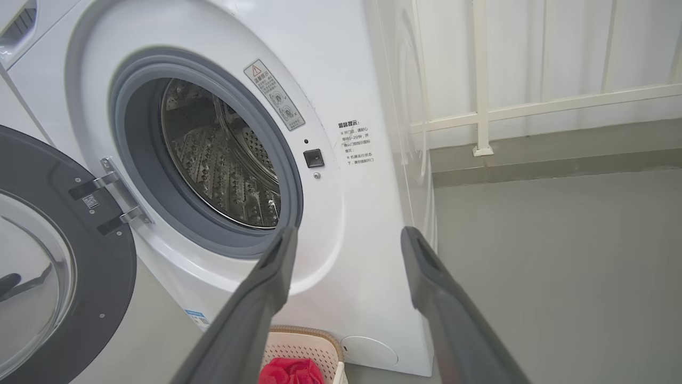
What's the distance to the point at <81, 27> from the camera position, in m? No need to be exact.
0.29 m
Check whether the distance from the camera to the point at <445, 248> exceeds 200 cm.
no
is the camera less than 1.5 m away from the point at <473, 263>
yes
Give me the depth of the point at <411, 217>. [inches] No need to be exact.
12 in
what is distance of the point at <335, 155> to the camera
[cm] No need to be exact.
27 cm
